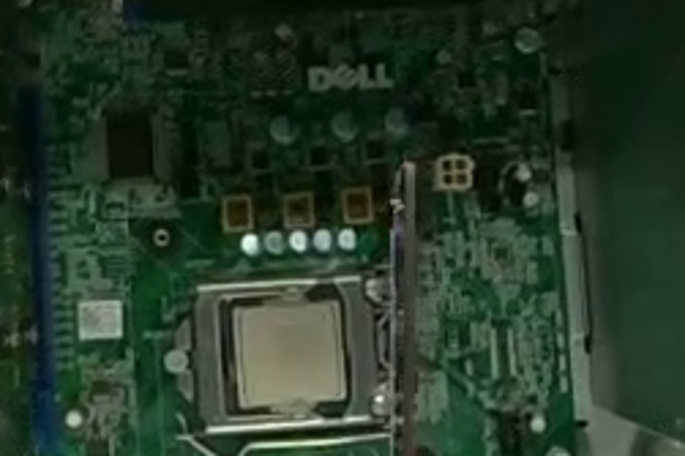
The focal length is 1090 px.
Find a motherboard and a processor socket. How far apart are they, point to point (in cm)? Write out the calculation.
Motherboard: at (77, 236), depth ≈ 33.3 cm
Processor socket: at (282, 353), depth ≈ 32.8 cm
Difference in the image plane ≈ 7.2 cm
Depth difference = 33.3 - 32.8 = 0.5 cm
Total distance = √(difference in the image plane² + depth difference²) = √(7.2² + 0.5²) = 7.2 cm
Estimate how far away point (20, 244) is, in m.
0.301
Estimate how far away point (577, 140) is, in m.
0.348
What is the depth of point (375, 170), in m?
0.340
